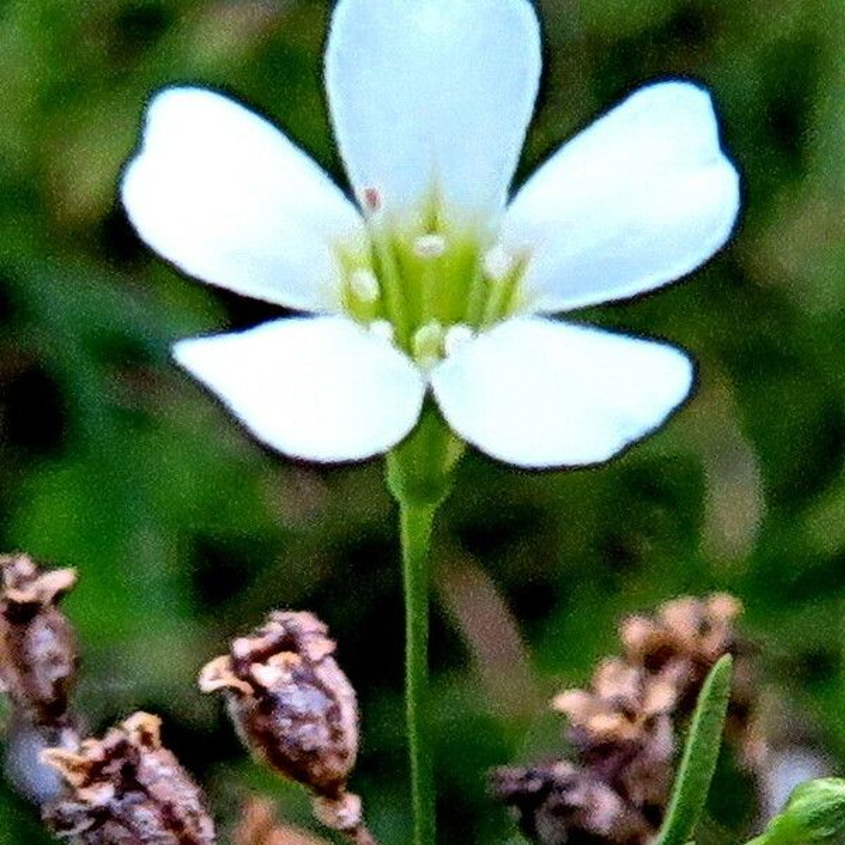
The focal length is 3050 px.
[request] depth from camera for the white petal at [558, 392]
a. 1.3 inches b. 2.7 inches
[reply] b
